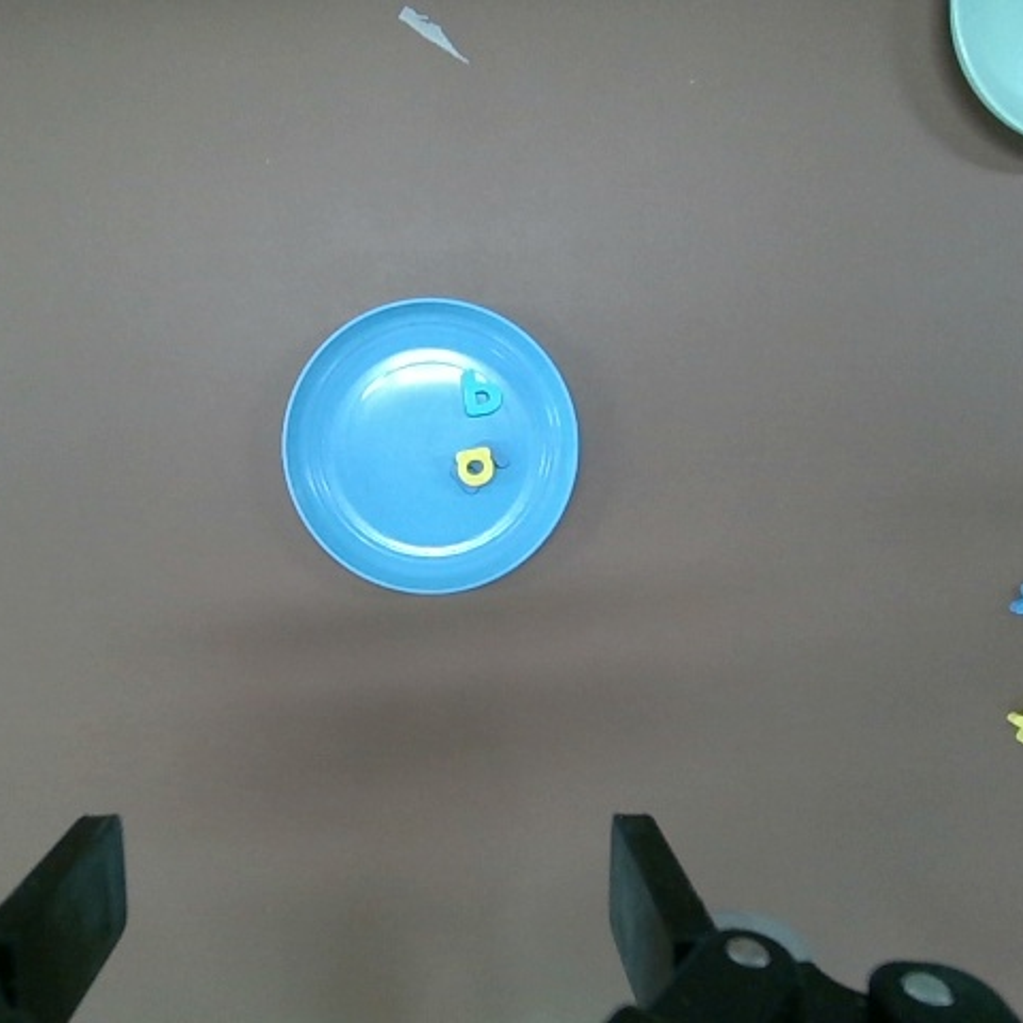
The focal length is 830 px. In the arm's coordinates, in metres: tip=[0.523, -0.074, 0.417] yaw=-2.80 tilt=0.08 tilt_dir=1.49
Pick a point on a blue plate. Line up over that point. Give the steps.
Blue plate: at (376, 448)
Going straight down, the gripper lands at: (428, 512)
Error right in the picture ≈ -0.035 m
Error up in the picture ≈ 0.044 m
Picture right, in the arm's axes = (cos(yaw), sin(yaw)) = (cos(-2.80), sin(-2.80)) = (-0.942, -0.335)
Picture up, in the arm's axes = (-sin(yaw), cos(yaw)) = (0.335, -0.942)
Move = error right × picture right + error up × picture up = -0.035 × (-0.942, -0.335) + 0.044 × (0.335, -0.942) = (0.048, -0.030) m
New position = tip + move = (0.523, -0.074) + (0.048, -0.030) = (0.571, -0.104) m
Distance to move = √(0.048² + (-0.030)²) = 0.057 m
Lined up already (within 0.02 m)? 0.057 ≥ 0.02, so no
